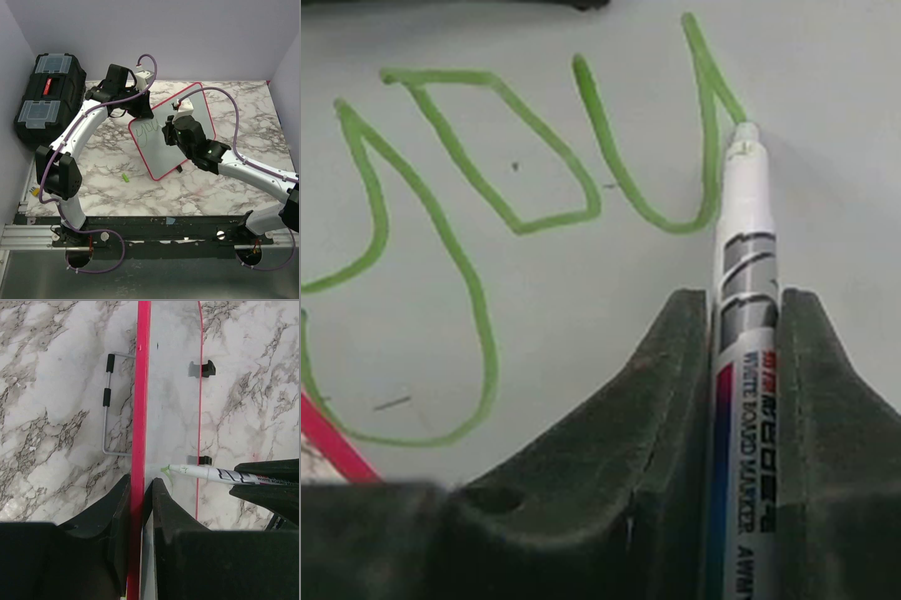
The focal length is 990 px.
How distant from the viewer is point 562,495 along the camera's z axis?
8.0 cm

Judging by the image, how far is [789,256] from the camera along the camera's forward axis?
201 mm

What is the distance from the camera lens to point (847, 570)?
36 millimetres

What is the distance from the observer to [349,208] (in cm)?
19.5

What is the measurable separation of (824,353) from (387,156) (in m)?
0.10

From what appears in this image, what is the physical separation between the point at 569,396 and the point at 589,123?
68mm

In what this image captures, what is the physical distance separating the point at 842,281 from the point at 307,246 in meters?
0.11

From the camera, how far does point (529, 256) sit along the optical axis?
20.2 centimetres

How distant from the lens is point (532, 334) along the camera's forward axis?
0.21 m

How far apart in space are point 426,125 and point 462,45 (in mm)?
17

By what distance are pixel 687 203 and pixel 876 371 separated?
0.210 feet

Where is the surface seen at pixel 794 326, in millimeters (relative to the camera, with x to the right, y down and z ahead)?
(25, 3, 125)

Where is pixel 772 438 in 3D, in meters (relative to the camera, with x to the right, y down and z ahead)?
(0.019, 0.015, 0.111)

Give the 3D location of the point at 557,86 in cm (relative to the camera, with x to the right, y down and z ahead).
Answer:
(-0.8, -3.9, 17.8)

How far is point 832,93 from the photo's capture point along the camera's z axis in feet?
0.58

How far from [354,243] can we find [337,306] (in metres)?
0.02

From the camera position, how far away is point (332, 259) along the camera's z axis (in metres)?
0.20

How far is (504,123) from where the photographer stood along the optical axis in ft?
0.60
